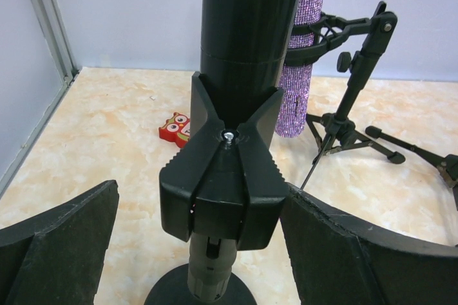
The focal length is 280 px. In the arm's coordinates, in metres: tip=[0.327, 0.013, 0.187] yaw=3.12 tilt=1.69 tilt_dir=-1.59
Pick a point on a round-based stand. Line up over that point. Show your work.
Round-based stand: at (171, 295)
Going straight down, the gripper lands at: (195, 189)
Error right in the image ≈ -0.020 m
Error up in the image ≈ 0.001 m
Image right, in the arm's axes = (cos(yaw), sin(yaw)) = (cos(3.12), sin(3.12)) = (-1.000, 0.022)
Image up, in the arm's axes = (-sin(yaw), cos(yaw)) = (-0.022, -1.000)
Move = error right · image right + error up · image up = -0.020 · (-1.000, 0.022) + 0.001 · (-0.022, -1.000) = (0.020, -0.001) m
Target = tip + move = (0.327, 0.013) + (0.020, -0.001) = (0.347, 0.012) m
Length of the move = √(0.020² + (-0.001)²) = 0.02002 m
Lined up already (within 0.02 m)? 0.02002 ≥ 0.02, so no
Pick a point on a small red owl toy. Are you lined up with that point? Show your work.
Small red owl toy: at (174, 132)
Going straight down, the gripper lands at: (195, 189)
Error right in the image ≈ -0.029 m
Error up in the image ≈ 0.223 m
Image right, in the arm's axes = (cos(yaw), sin(yaw)) = (cos(3.12), sin(3.12)) = (-1.000, 0.022)
Image up, in the arm's axes = (-sin(yaw), cos(yaw)) = (-0.022, -1.000)
Move = error right · image right + error up · image up = -0.029 · (-1.000, 0.022) + 0.223 · (-0.022, -1.000) = (0.024, -0.224) m
Target = tip + move = (0.327, 0.013) + (0.024, -0.224) = (0.351, -0.211) m
Length of the move = √(0.024² + (-0.224)²) = 0.225 m
Lined up (within 0.02 m)? 0.225 ≥ 0.02, so no
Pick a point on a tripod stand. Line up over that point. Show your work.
Tripod stand: at (449, 164)
Going straight down, the gripper lands at: (195, 189)
Error right in the image ≈ 0.332 m
Error up in the image ≈ 0.155 m
Image right, in the arm's axes = (cos(yaw), sin(yaw)) = (cos(3.12), sin(3.12)) = (-1.000, 0.022)
Image up, in the arm's axes = (-sin(yaw), cos(yaw)) = (-0.022, -1.000)
Move = error right · image right + error up · image up = 0.332 · (-1.000, 0.022) + 0.155 · (-0.022, -1.000) = (-0.335, -0.148) m
Target = tip + move = (0.327, 0.013) + (-0.335, -0.148) = (-0.008, -0.135) m
Length of the move = √((-0.335)² + (-0.148)²) = 0.366 m
Lined up already (within 0.02 m)? 0.366 ≥ 0.02, so no
